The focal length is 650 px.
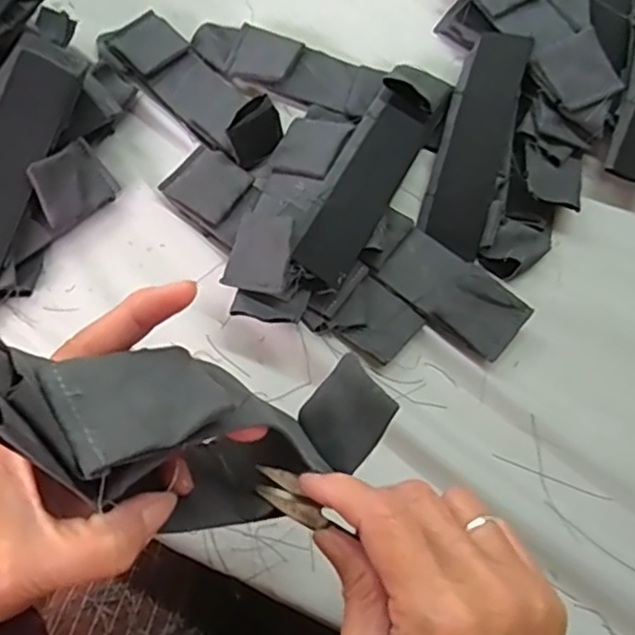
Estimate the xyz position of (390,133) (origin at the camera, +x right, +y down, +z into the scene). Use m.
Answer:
(0.052, -0.130, 0.459)

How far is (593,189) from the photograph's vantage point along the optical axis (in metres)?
0.490

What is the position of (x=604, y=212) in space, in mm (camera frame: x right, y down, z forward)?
(210, -77, 476)

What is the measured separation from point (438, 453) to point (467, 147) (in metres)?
0.218

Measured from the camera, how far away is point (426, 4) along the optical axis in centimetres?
53.6

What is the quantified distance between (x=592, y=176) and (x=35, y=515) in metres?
0.443

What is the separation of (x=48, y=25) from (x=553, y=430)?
45.3cm

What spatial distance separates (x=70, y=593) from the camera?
0.435 m

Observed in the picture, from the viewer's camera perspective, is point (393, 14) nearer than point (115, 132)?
No

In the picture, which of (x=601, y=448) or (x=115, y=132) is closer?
(x=601, y=448)

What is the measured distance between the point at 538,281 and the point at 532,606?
0.904 feet

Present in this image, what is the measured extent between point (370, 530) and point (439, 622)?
0.120ft

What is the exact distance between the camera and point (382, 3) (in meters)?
0.539

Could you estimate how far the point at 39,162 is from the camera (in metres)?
0.421

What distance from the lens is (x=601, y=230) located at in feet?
1.541

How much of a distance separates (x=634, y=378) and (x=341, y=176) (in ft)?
0.783

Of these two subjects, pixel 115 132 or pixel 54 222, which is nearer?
pixel 54 222

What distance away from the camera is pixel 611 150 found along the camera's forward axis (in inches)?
18.30

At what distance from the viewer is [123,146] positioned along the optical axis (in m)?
0.481

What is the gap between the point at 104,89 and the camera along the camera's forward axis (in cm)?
46.9

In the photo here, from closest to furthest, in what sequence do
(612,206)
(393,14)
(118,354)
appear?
1. (118,354)
2. (612,206)
3. (393,14)

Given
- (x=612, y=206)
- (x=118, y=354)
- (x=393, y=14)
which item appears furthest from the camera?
(x=393, y=14)

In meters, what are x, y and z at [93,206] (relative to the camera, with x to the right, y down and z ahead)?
(-0.153, -0.076, 0.446)
